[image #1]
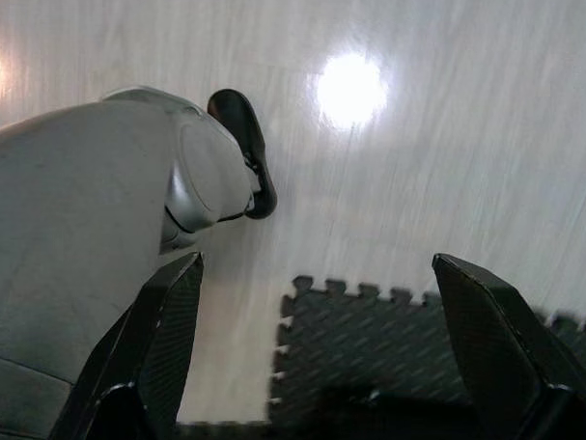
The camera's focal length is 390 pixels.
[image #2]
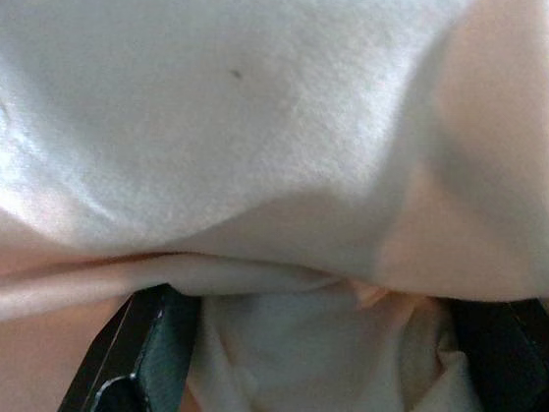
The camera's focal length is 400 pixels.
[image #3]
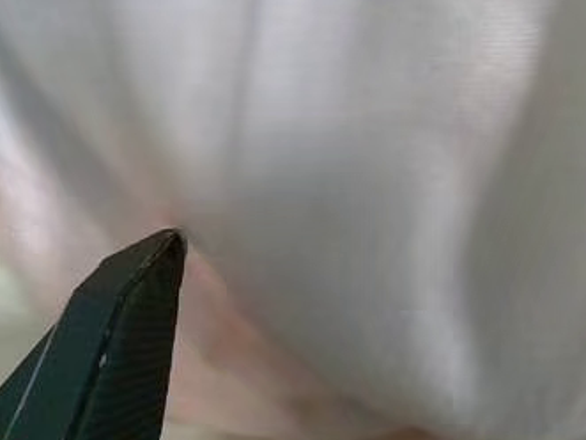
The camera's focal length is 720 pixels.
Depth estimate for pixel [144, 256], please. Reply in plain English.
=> The depth of pixel [144, 256] is 98 mm.
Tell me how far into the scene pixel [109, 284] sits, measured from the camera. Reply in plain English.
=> In this image, the depth of pixel [109, 284] is roughly 93 mm.
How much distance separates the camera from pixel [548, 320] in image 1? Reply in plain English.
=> The camera sees pixel [548, 320] in image 1 at a depth of 642 mm.
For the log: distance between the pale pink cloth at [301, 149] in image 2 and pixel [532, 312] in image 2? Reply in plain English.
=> The segment joining the pale pink cloth at [301, 149] in image 2 and pixel [532, 312] in image 2 has a length of 50 mm.
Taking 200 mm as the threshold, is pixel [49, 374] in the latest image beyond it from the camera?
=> no
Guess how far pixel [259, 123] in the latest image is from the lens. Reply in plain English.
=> From where the picture was taken, pixel [259, 123] in the latest image is about 85 mm away.
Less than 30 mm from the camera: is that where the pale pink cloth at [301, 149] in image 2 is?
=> no
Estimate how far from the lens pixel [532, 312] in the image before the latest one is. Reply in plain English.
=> The z-distance from the camera to pixel [532, 312] in the image before the latest one is 68 mm.
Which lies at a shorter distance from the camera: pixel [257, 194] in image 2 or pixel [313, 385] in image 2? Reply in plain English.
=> Comparing pixel [257, 194] in image 2 and pixel [313, 385] in image 2, the smaller distance from the camera belongs to pixel [257, 194] in image 2.
